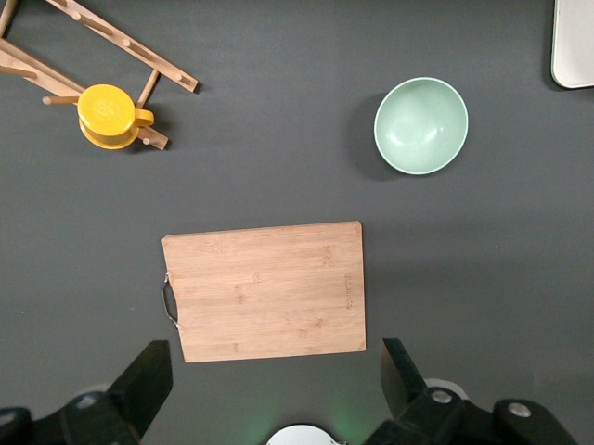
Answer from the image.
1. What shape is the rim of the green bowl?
The rim of the green bowl is round.
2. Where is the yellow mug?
On the wooden rack
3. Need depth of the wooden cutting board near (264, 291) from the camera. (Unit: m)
~0.614 metres.
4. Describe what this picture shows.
A top-down view of a dark grey surface holding a wooden board with a metal handle, a pale green bowl, a yellow mug on a wooden rack and part of a white object, with black gripper parts at the bottom edge.
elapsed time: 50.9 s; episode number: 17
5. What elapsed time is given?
The elapsed time is 50.9 s.
